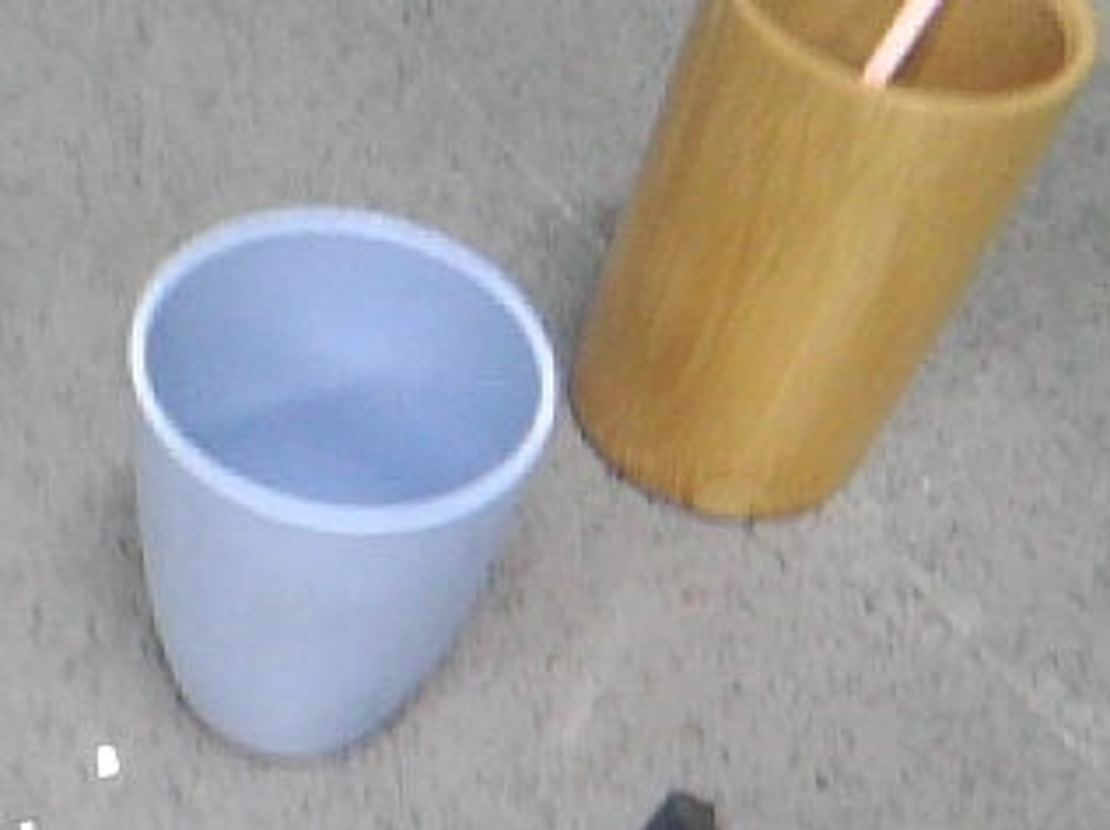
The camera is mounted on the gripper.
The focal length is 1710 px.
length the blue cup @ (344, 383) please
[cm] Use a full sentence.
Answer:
At its longest, the blue cup @ (344, 383) measures roughly 10.8 centimetres.
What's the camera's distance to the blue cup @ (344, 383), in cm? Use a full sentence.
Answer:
The blue cup @ (344, 383) sits 36.2 centimetres from the camera.
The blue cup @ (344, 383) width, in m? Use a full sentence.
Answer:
The physical width of the blue cup @ (344, 383) comes out to 0.071 metres.
